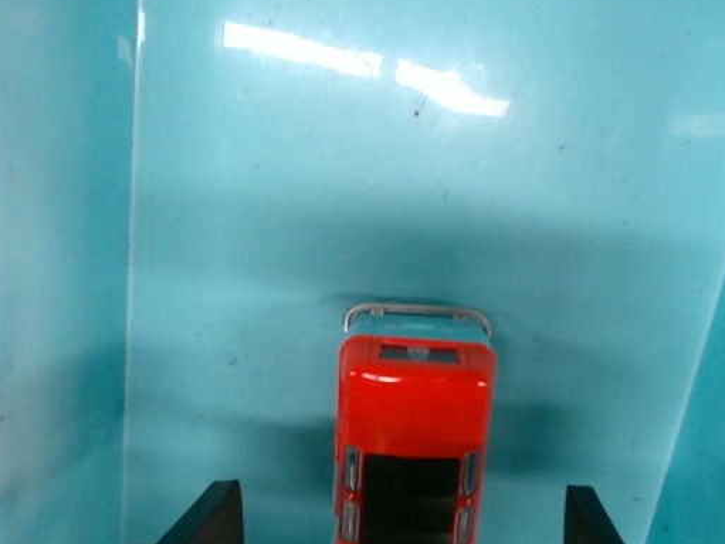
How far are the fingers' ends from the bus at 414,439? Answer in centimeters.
2.2 cm
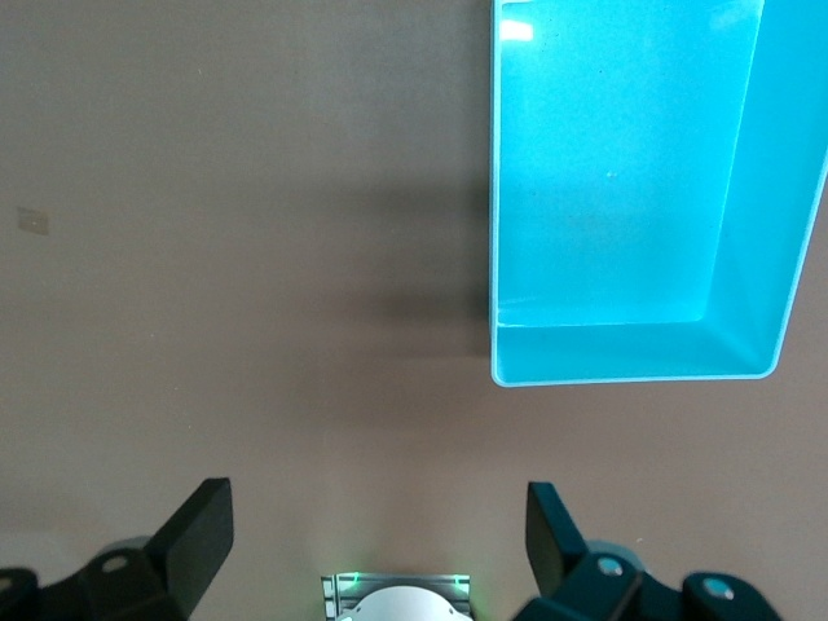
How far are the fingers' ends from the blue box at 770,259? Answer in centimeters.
40.5 cm
